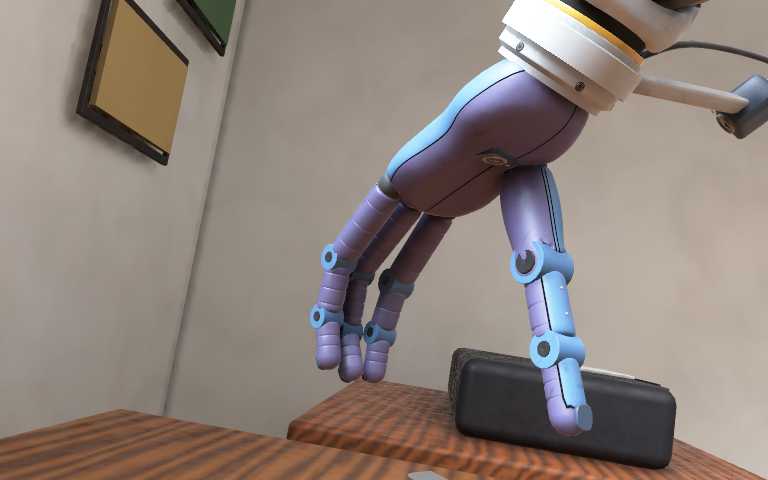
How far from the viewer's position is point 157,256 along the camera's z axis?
2.452 meters

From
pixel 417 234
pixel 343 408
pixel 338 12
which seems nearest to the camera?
pixel 417 234

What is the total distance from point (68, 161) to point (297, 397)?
136.9cm

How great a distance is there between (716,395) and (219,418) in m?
2.077

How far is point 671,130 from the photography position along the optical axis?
8.893 ft

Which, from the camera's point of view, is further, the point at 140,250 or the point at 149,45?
the point at 140,250

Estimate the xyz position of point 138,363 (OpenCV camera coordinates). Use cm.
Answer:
(-95.5, 48.1, 242.5)

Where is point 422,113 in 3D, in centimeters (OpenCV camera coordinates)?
(17.4, -57.1, 281.4)

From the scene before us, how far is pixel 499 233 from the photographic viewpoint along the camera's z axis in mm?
2708

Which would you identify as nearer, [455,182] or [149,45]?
[455,182]

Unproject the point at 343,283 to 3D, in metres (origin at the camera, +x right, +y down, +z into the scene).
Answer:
(-0.023, 0.024, 0.351)

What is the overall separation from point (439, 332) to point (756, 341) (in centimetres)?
129.6

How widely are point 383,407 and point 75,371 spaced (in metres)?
1.043

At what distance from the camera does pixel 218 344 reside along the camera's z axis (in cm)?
274.1

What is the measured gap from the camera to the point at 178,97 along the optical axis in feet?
7.371

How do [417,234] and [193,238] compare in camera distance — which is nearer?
[417,234]

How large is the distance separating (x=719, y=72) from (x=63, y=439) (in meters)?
2.846

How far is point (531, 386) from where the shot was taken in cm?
138.4

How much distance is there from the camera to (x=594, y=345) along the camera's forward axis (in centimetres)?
260.9

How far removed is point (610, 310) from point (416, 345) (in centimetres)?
83.0

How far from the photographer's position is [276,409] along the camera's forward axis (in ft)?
8.792

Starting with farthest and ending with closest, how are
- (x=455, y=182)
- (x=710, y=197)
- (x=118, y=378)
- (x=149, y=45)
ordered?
(x=710, y=197) > (x=118, y=378) > (x=149, y=45) > (x=455, y=182)

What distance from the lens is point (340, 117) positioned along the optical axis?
284.3cm
